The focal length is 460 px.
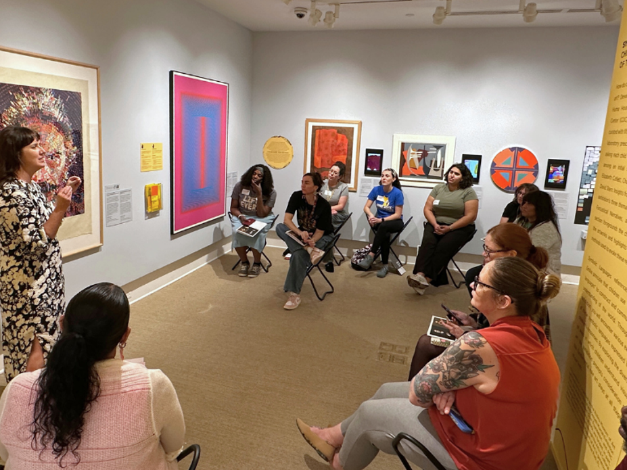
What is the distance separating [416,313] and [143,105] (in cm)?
333

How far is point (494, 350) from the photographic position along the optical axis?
1.64 meters

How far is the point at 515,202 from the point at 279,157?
3.30m

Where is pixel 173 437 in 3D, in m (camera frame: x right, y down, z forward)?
(-0.43, 0.62, 1.41)

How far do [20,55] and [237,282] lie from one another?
9.99 ft

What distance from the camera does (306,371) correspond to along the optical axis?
133 inches

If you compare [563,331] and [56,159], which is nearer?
[56,159]

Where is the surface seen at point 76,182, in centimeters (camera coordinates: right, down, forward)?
(-140, -31, 271)

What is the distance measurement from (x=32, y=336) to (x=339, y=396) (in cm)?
188

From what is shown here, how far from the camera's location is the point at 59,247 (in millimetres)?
2614

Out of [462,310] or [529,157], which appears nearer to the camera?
[462,310]

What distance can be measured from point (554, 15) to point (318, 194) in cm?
321

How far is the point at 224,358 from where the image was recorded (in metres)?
3.50

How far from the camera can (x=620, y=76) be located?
2030 mm

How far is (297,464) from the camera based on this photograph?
2443mm

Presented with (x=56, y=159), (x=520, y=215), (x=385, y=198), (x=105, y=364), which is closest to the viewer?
(x=105, y=364)

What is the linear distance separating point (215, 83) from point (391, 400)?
4.54 m

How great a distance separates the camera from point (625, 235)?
1789 millimetres

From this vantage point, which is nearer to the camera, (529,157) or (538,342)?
(538,342)

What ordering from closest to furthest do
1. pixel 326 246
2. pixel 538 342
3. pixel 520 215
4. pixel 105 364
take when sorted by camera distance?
pixel 105 364, pixel 538 342, pixel 520 215, pixel 326 246

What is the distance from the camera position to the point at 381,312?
461cm

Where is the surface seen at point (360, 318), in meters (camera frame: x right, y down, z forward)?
(0.46, 0.80, 4.44)

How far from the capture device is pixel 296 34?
247 inches
